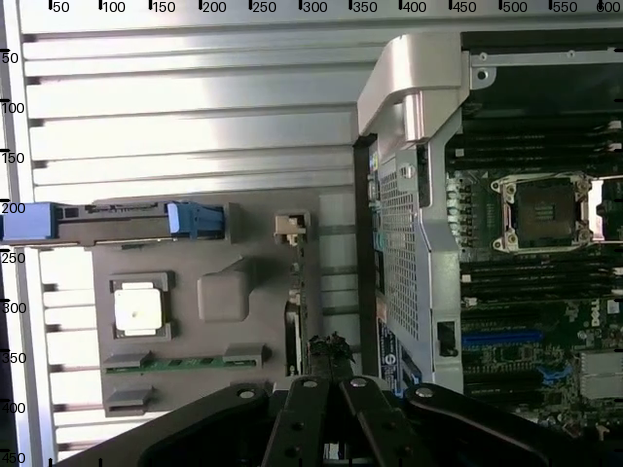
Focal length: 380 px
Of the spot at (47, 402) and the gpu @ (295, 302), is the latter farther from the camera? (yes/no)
No

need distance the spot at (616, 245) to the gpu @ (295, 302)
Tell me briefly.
They're about 31.6 cm apart.

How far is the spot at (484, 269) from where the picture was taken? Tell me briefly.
Its depth is about 36.1 cm.

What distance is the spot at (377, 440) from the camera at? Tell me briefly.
I'd say 7.7 cm.

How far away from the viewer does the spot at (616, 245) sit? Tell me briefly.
Somewhere near 36.6 cm.

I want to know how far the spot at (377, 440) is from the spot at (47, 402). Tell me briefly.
The distance is about 42.0 cm.

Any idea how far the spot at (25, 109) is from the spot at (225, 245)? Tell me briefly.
23.3 cm or so.

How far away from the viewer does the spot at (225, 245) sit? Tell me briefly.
36.7 cm.

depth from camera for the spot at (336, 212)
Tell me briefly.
Around 37.6 cm.

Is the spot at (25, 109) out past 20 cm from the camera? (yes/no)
Yes

